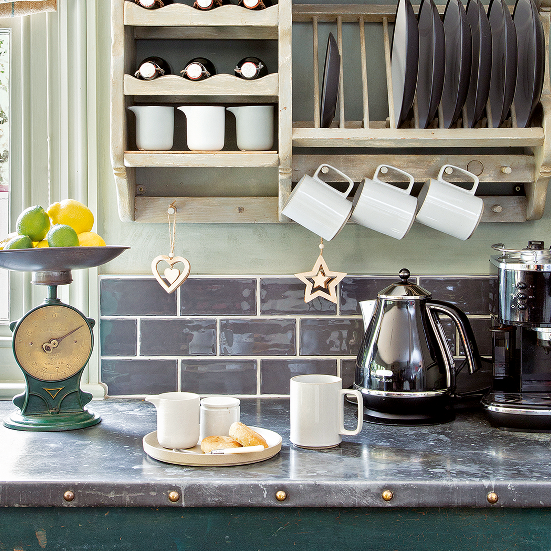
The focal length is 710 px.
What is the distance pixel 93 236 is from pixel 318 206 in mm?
496

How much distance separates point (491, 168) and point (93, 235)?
92 centimetres

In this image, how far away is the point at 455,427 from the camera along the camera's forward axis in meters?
1.48

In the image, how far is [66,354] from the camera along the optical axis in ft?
5.01

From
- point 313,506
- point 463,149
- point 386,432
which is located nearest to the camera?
point 313,506

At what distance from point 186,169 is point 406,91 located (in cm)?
58

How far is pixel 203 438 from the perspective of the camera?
4.34ft

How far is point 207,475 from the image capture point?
1.19 meters

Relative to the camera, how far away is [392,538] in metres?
1.16

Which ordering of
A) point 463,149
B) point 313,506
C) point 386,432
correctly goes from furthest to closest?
point 463,149 → point 386,432 → point 313,506

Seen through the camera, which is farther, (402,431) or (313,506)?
(402,431)

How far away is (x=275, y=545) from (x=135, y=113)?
100 cm

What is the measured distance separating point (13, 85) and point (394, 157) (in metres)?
0.98

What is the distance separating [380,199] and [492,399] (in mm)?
493

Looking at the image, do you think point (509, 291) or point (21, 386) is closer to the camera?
point (509, 291)

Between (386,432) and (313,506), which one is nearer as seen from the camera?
(313,506)

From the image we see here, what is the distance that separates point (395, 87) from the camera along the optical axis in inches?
65.5

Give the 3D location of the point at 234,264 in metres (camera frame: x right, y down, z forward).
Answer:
(-0.10, -0.03, 1.80)

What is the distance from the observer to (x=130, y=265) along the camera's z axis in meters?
1.81

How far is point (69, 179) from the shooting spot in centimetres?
182

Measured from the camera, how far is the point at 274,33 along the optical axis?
1.70m

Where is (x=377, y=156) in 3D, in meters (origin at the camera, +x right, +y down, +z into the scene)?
(0.24, -0.28, 1.67)

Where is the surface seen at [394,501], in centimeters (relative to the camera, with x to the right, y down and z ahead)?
(19, 37, 114)
